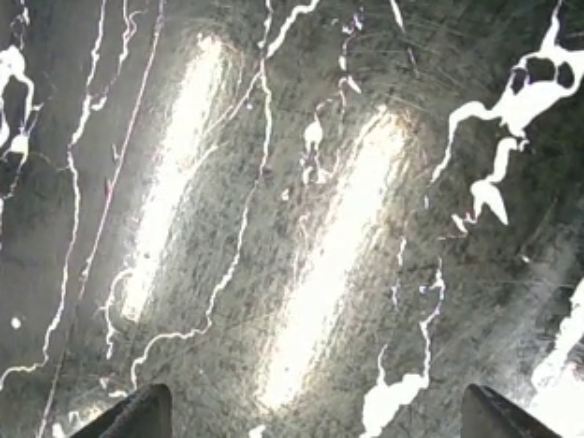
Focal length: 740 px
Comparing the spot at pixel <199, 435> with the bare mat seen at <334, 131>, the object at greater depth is the spot at pixel <199, 435>.
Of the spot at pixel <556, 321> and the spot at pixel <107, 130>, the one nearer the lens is the spot at pixel <556, 321>.
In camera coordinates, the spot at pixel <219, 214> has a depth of 24.7 centimeters.
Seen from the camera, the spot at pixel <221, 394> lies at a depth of 25.5 centimeters.
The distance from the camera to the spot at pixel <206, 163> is 24.8 centimeters.
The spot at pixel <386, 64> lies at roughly 21.1 centimeters from the camera.
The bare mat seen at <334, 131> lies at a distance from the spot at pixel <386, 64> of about 2.5 centimeters.
